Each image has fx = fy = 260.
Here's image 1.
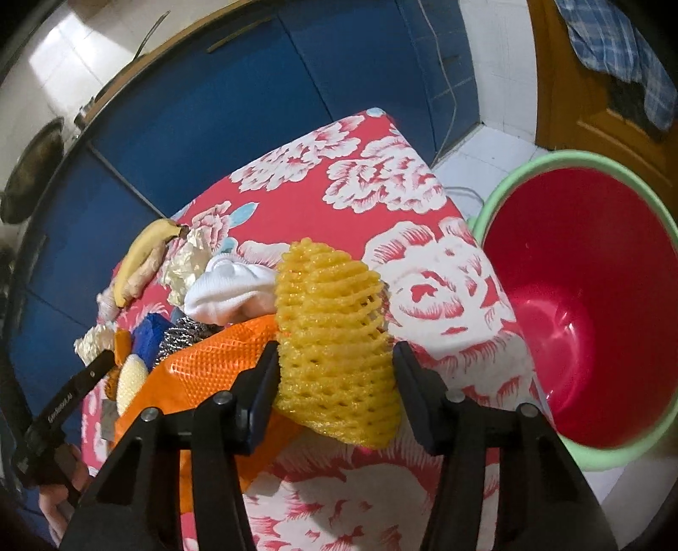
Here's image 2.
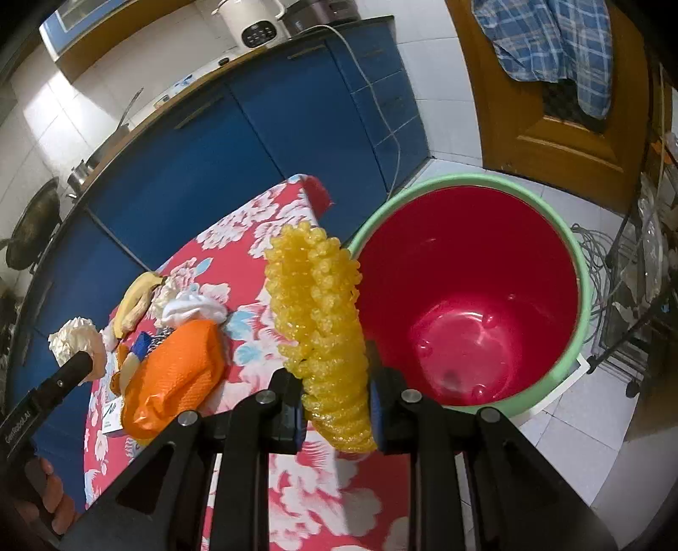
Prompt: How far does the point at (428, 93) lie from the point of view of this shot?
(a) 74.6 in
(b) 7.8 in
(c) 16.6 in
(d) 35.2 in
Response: d

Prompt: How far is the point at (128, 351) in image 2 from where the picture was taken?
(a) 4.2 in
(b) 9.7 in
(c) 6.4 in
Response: b

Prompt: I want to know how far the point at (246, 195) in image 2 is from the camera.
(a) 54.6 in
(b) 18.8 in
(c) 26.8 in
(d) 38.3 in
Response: c

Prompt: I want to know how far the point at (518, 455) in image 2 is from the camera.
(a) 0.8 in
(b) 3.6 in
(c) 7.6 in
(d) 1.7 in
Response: d

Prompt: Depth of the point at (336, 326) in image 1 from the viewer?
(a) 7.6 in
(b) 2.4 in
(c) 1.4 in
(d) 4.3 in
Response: d

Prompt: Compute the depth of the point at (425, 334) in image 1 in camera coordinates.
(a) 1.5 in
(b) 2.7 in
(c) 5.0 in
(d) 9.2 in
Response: c

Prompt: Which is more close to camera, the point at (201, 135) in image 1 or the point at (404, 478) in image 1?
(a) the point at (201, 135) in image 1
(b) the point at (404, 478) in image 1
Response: b

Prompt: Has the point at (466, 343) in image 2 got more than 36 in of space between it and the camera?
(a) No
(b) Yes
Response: a

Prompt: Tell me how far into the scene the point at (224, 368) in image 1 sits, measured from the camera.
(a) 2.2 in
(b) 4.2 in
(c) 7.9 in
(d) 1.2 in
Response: b

